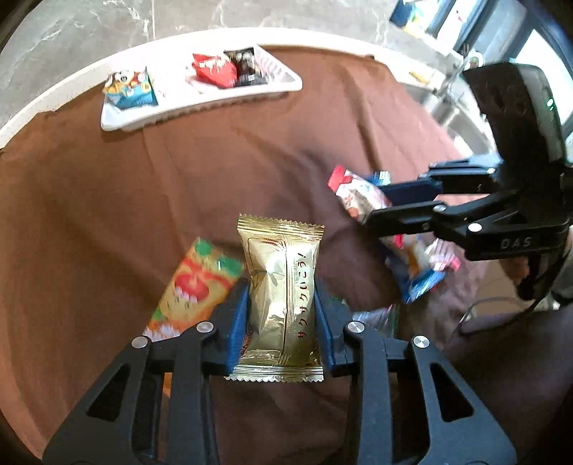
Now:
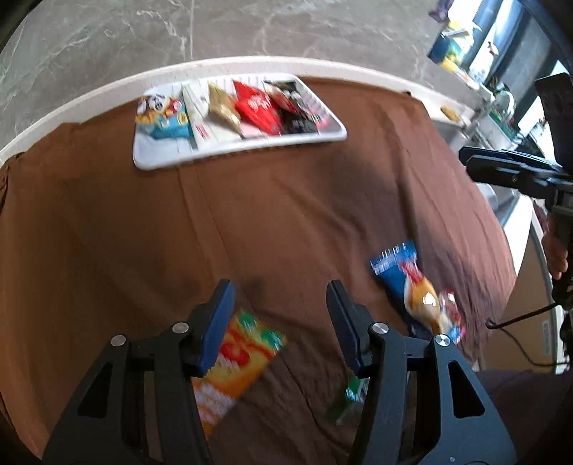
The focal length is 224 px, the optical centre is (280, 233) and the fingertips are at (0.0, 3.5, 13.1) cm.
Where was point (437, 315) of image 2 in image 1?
[414, 244]
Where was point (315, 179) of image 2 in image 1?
[272, 124]
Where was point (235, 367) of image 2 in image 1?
[193, 301]
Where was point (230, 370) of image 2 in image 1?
[187, 304]
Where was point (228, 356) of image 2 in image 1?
[186, 289]
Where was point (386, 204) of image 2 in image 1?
[347, 142]
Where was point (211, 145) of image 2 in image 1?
[172, 103]
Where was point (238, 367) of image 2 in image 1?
[196, 301]
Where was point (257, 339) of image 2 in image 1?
[215, 267]
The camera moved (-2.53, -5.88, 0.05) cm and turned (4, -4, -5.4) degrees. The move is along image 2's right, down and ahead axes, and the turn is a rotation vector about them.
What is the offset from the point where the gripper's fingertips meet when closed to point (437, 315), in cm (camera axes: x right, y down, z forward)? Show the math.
In image 1: (414, 244)
Lens distortion: too large to triangulate
Estimated depth ≈ 20.1 cm
Right of the camera ≈ 18.3 cm
Down from the camera ≈ 9.6 cm
Offset = (right, down, depth) - fingertips = (18.3, 9.6, 20.1) - (0.0, 3.5, 13.1) = (18.3, 6.1, 7.0) cm
Is that point where the fingertips would close? no
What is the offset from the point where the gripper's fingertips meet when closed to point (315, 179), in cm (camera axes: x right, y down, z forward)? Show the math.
In image 1: (272, 124)
Lens distortion: too large to triangulate
Estimated depth ≈ 30.0 cm
Right of the camera ≈ 4.8 cm
Down from the camera ≈ -7.5 cm
Offset = (right, down, depth) - fingertips = (4.8, -7.5, 30.0) - (0.0, 3.5, 13.1) = (4.8, -11.0, 16.9) cm
Is that point where the fingertips would close? no
